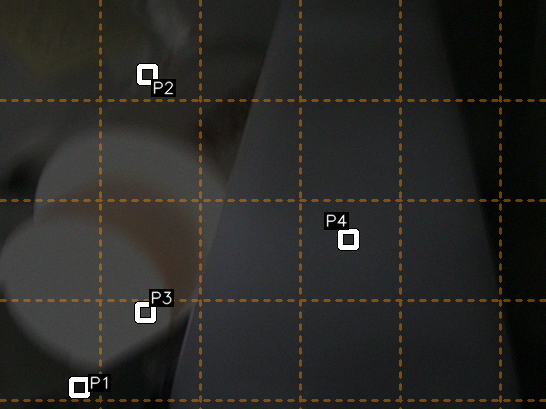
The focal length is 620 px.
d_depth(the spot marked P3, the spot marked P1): 77 mm
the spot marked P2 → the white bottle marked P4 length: 163 mm
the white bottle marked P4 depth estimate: 92 mm
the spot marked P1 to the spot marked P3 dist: 78 mm
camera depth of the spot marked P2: 235 mm
